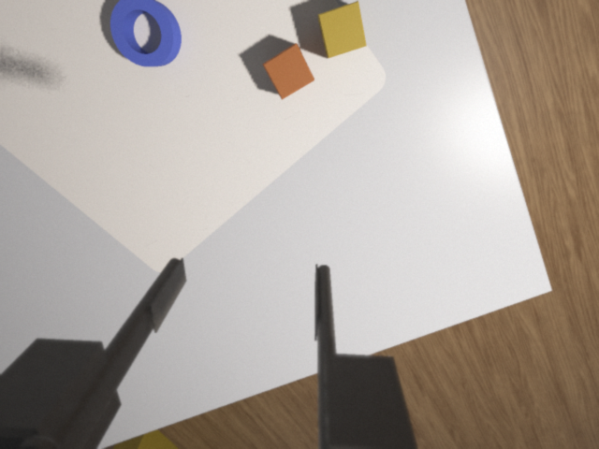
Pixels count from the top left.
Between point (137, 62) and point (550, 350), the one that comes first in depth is point (137, 62).
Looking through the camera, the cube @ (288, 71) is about 27 cm away.
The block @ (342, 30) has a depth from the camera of 26 cm.
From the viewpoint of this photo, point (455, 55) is 29 cm away.
